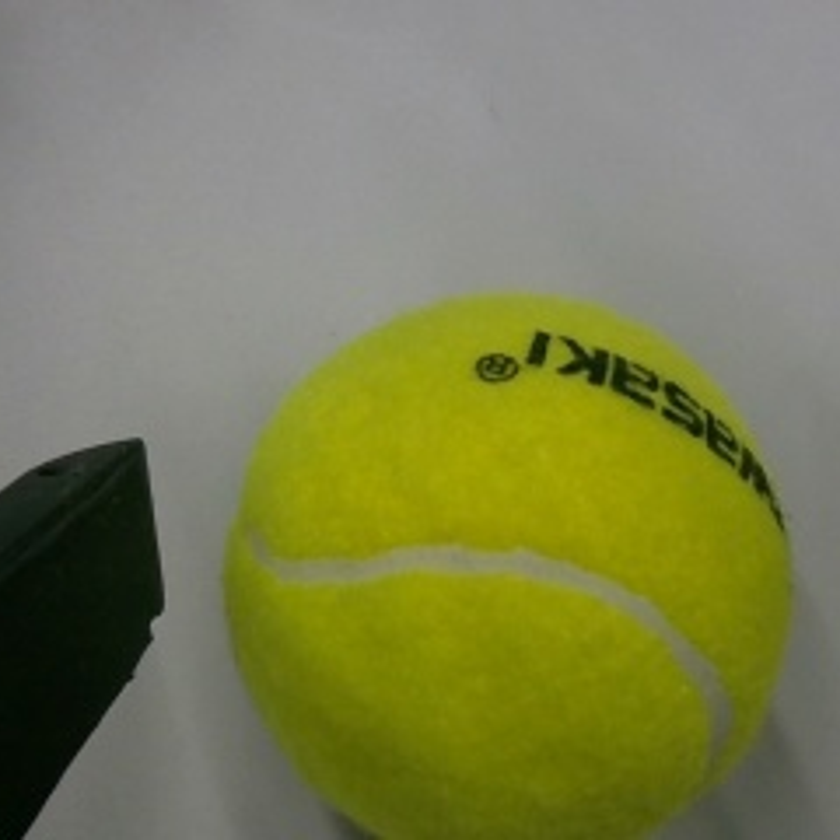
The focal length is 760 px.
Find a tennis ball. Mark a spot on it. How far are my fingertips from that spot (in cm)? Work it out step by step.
Where the fingertips would meet: at (520, 463), depth ≈ 11.2 cm
Tennis ball: at (509, 579), depth ≈ 6.4 cm
Ahead = object depth − fingertip depth = 6.4 − 11.2 = -4.8 cm
Right of the fingertips ≈ -0.5 cm
Down from the fingertips ≈ 0.7 cm
Total distance = √(ahead² + right² + down²) = √((-4.8)² + (-0.5)² + 0.7²) = 4.9 cm
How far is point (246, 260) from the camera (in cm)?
14.5
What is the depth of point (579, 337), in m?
0.076
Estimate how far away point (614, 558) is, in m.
0.065
